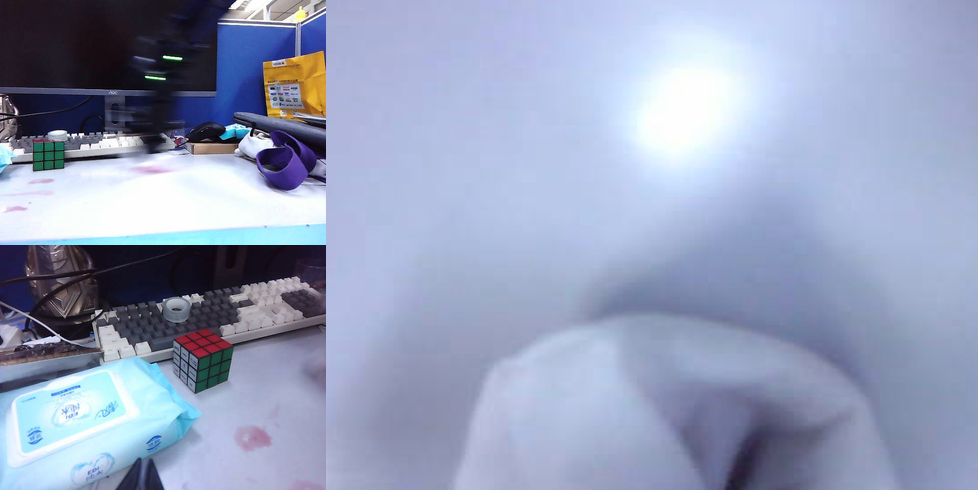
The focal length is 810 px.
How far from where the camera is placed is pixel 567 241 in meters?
0.11

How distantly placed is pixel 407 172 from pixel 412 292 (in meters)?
0.02

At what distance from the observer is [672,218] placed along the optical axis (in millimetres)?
112

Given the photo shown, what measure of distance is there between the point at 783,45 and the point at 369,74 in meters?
0.06

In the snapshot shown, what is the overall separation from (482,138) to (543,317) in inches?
1.02

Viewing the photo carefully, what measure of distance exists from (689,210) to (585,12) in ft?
0.10

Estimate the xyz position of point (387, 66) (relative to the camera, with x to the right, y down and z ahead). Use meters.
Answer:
(-0.036, -0.024, 0.116)

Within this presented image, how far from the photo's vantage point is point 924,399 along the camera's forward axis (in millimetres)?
108

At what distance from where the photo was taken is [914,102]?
0.10 meters

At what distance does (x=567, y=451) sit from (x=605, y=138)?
4.2 cm

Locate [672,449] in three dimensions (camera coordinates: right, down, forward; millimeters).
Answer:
(3, 26, 105)

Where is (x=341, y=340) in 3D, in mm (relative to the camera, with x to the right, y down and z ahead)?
(-43, 13, 120)

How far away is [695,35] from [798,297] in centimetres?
3.8

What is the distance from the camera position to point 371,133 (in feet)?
0.38

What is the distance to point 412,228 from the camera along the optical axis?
11.7 cm

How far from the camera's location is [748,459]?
0.11 metres

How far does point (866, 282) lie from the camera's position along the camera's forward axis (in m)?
0.11

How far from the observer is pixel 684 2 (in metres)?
0.11
